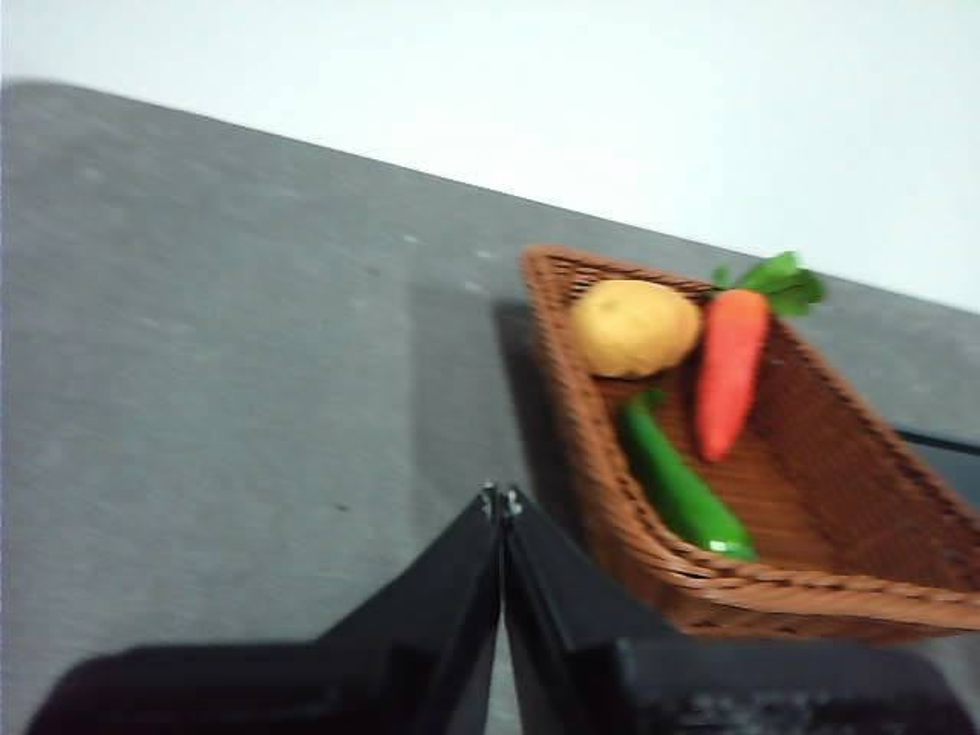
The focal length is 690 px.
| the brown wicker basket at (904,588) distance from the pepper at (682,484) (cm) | 9.4 |
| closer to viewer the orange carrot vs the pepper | pepper |
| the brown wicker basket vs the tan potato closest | brown wicker basket |
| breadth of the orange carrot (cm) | 3.4 |
